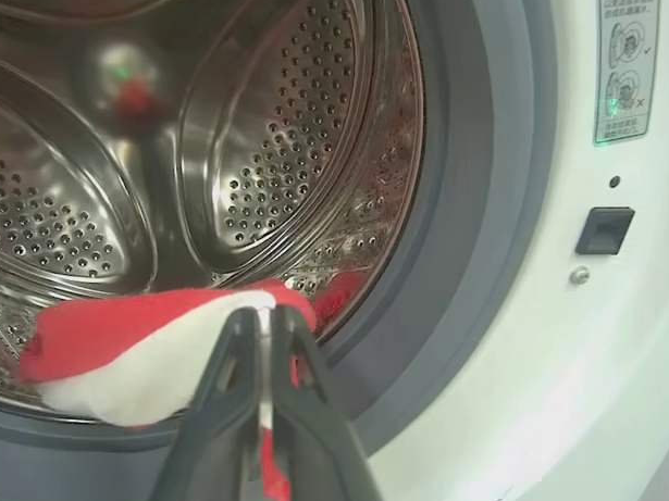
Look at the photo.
Question: Estimate the real-world distance between the point at (494, 284) and the point at (53, 66).
Options: 71.0 centimeters | 42.0 centimeters
Answer: 42.0 centimeters

Question: what's the real distance the point at (104, 480) to the point at (219, 220)
Options: 10.8 centimeters | 15.6 centimeters | 32.6 centimeters | 22.6 centimeters
Answer: 32.6 centimeters

Question: What distance separates the point at (113, 485) from the point at (483, 21)?
Options: 48.1 centimeters | 25.5 centimeters
Answer: 25.5 centimeters

Question: Report the depth value at the point at (103, 264).
Options: 52.4 centimeters | 145.7 centimeters | 87.4 centimeters | 31.4 centimeters
Answer: 52.4 centimeters

Question: Let me know the depth of the point at (104, 480).
Options: 16.6 centimeters | 35.8 centimeters | 24.3 centimeters | 11.3 centimeters
Answer: 24.3 centimeters

Question: When you look at this picture and think about how far things are from the camera, which would you say is nearer, the point at (53, 66) or the point at (483, 21)?
Options: the point at (483, 21) | the point at (53, 66)
Answer: the point at (483, 21)

Question: whether the point at (219, 220) is farther from the viewer than the point at (494, 284)
Options: No | Yes
Answer: Yes

Question: Estimate depth: the point at (113, 485).
Options: 13.6 centimeters | 7.6 centimeters | 24.4 centimeters
Answer: 24.4 centimeters

